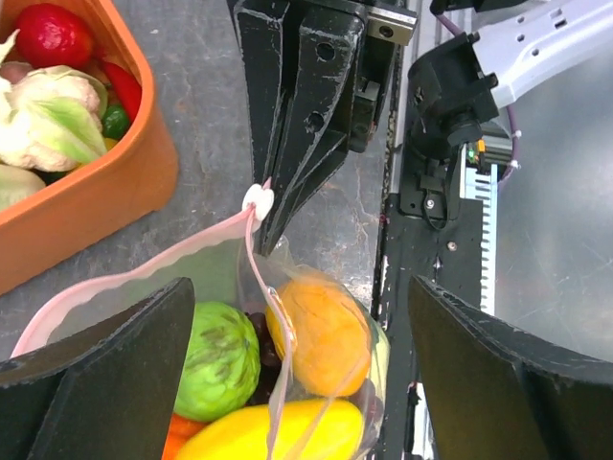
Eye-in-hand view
Distance from camera: which is greater, point (606, 45) or the metal plate at (601, 241)?
the metal plate at (601, 241)
Could you estimate how far point (94, 406) is from the camera in millimetres?
77 mm
Roughly how far is point (250, 227) from the metal plate at (601, 241) in the actual scene in millimetres?
471 mm
Give me the depth of point (250, 227). [millimetres]
195 mm
how far past point (334, 58) is point (237, 195), depth-wise
[millimetres]
332 mm
Looking at this photo, what's the depth of point (544, 433) in millimetres?
64 mm
From the camera, how far is point (104, 355) in millimetres?
81 mm
